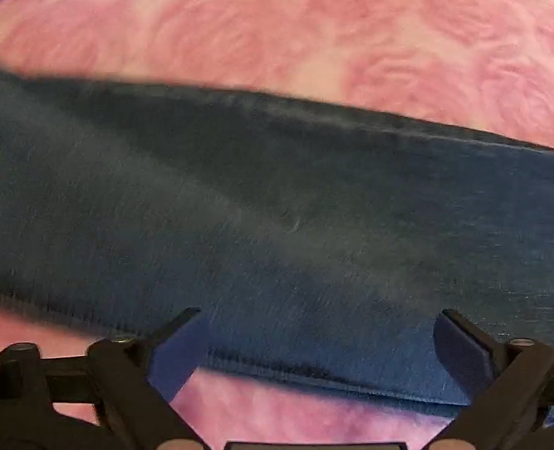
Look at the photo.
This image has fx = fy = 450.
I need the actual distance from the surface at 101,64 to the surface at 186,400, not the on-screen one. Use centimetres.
approximately 24 cm
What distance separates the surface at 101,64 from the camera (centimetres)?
approximately 31 cm
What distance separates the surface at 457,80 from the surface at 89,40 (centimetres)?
approximately 31 cm
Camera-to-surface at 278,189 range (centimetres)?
approximately 28 cm
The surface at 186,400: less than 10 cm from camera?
no
